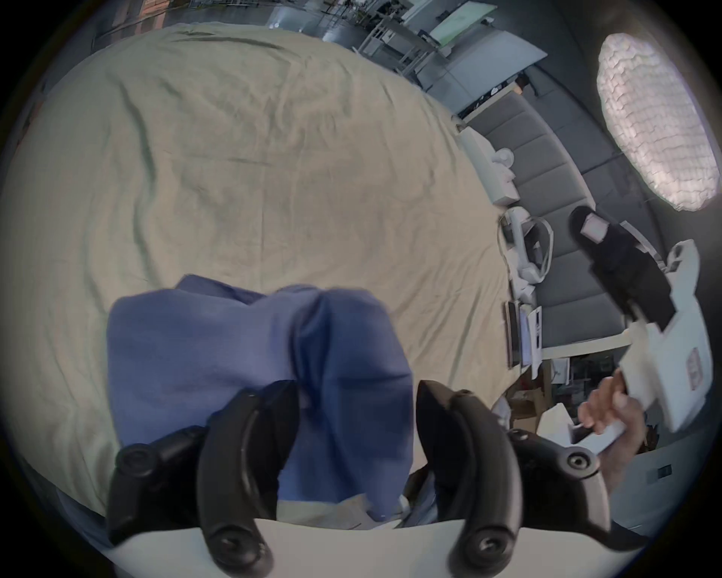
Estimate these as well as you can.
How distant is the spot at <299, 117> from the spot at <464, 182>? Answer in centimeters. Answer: Approx. 43.9 centimeters
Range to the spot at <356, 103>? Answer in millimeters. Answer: Approx. 318 millimeters
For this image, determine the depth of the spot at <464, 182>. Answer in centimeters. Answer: Approx. 47.8 centimeters
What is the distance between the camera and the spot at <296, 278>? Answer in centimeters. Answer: Approx. 18.6 centimeters
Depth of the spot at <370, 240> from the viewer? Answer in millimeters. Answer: Approx. 245 millimeters
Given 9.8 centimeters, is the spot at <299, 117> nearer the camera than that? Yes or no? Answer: No
